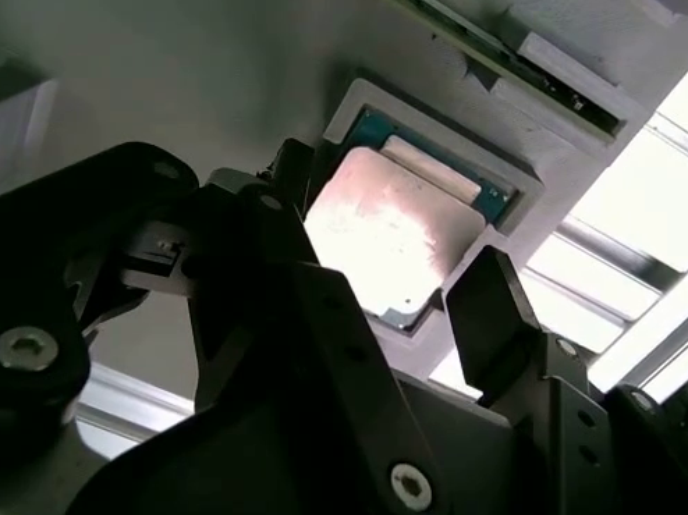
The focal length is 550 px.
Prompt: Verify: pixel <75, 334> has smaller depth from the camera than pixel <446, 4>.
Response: yes

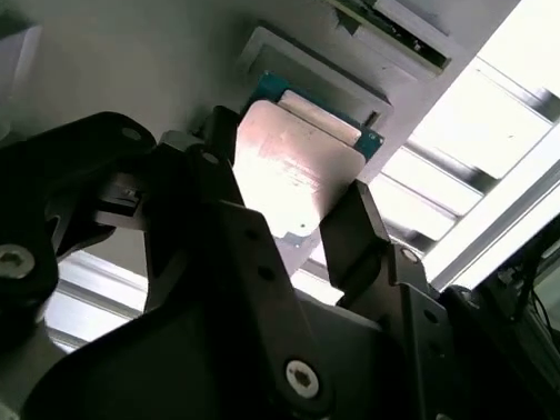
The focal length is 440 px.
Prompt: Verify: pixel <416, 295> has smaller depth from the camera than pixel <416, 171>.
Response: yes

